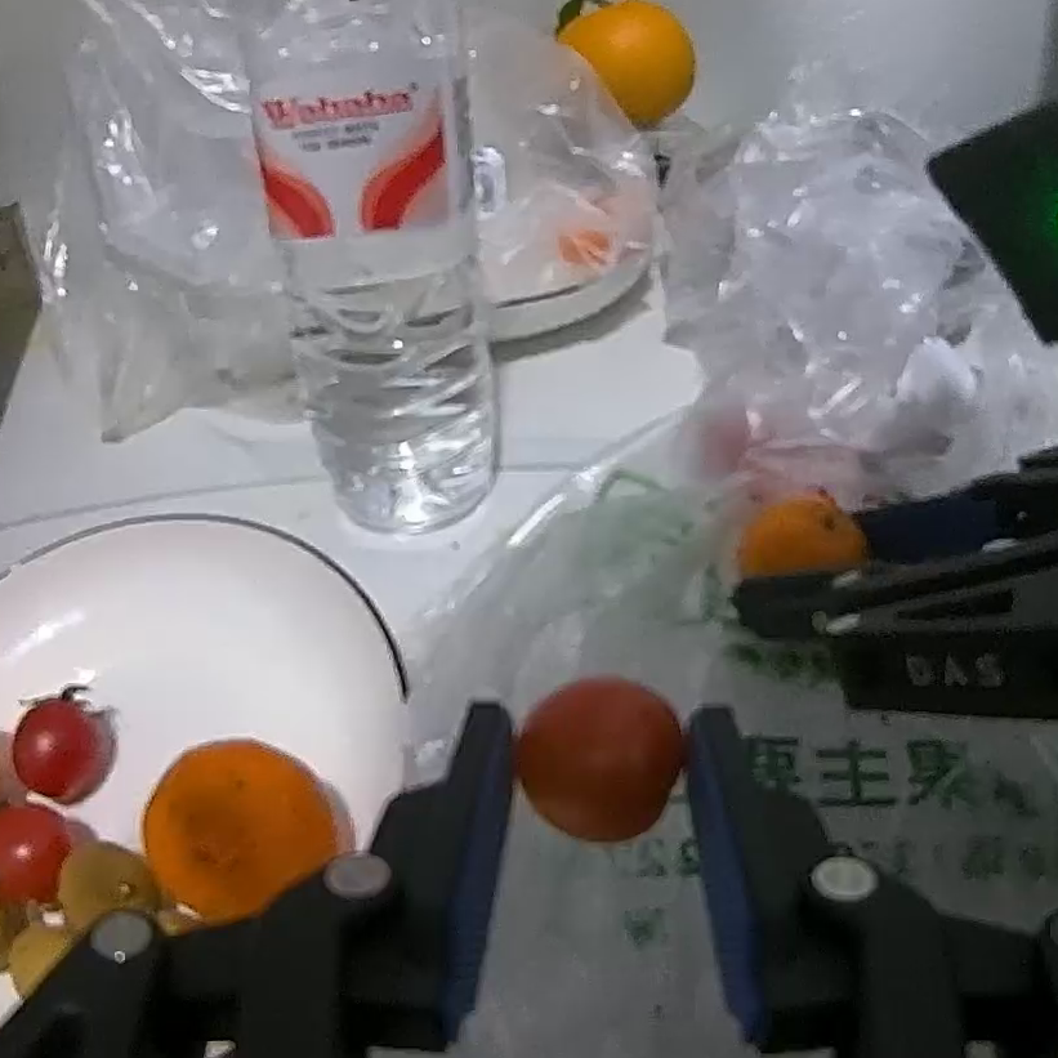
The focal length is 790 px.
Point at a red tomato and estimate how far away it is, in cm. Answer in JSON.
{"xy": [601, 759], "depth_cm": 11.5}
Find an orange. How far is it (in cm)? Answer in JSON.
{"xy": [633, 57], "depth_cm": 42.5}
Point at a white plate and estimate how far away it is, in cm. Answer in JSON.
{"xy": [188, 630], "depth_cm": 21.6}
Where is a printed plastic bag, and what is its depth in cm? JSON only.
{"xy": [943, 808], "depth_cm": 18.9}
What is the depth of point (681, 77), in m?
0.45
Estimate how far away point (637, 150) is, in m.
0.34
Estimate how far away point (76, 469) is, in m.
0.30
